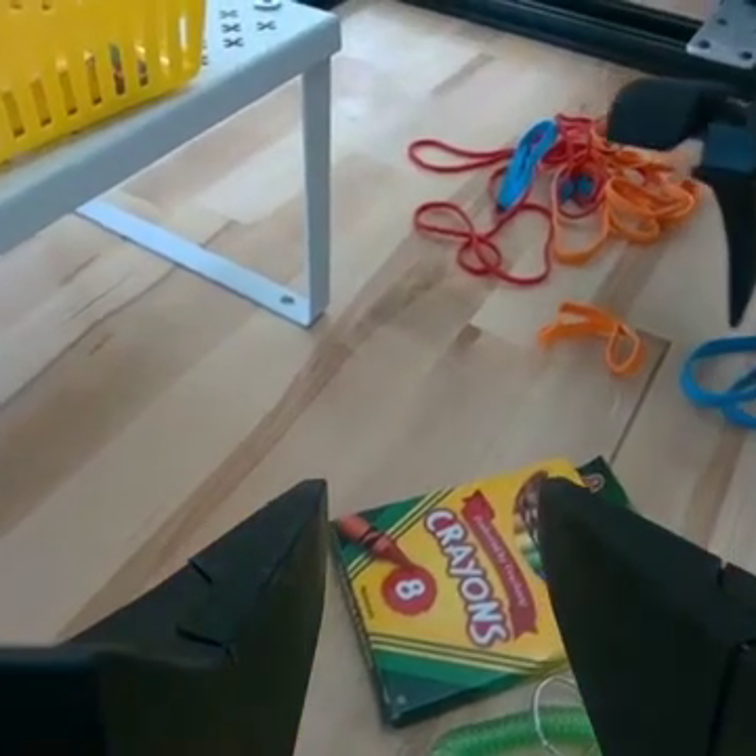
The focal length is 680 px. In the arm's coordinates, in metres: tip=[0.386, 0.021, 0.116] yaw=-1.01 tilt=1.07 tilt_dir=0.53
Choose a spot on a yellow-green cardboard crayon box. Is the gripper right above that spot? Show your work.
Yellow-green cardboard crayon box: at (467, 580)
Where the gripper would land: (391, 720)
Error right in the picture ≈ 0.026 m
Error up in the picture ≈ 0.043 m
Picture right, in the arm's axes = (cos(yaw), sin(yaw)) = (cos(-1.01), sin(-1.01)) = (0.532, -0.847)
Picture up, in the arm's axes = (-sin(yaw), cos(yaw)) = (0.847, 0.532)
Move = error right × picture right + error up × picture up = 0.026 × (0.532, -0.847) + 0.043 × (0.847, 0.532) = (0.050, 0.001) m
New position = tip + move = (0.386, 0.021) + (0.050, 0.001) = (0.436, 0.022) m
Length of the move = √(0.050² + 0.001²) = 0.050 m
Lined up (within 0.02 m)? 0.050 ≥ 0.02, so no
